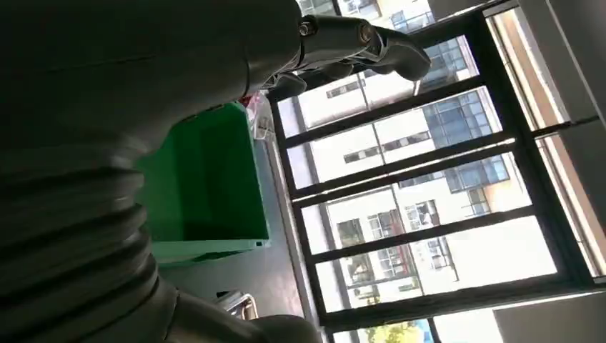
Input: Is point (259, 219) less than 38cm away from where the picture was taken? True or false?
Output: False
